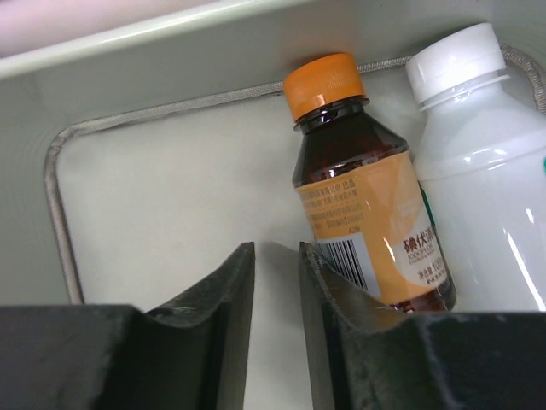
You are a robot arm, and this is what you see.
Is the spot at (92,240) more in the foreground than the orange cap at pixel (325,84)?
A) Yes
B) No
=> B
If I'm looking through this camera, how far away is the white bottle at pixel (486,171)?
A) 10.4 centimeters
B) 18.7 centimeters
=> A
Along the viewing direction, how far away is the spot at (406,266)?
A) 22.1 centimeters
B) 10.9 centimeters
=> B
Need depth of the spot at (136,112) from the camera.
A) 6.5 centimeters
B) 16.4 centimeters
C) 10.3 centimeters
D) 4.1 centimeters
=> B
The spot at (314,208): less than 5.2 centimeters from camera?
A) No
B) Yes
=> A
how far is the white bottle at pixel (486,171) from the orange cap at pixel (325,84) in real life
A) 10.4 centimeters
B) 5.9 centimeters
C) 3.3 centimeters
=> B
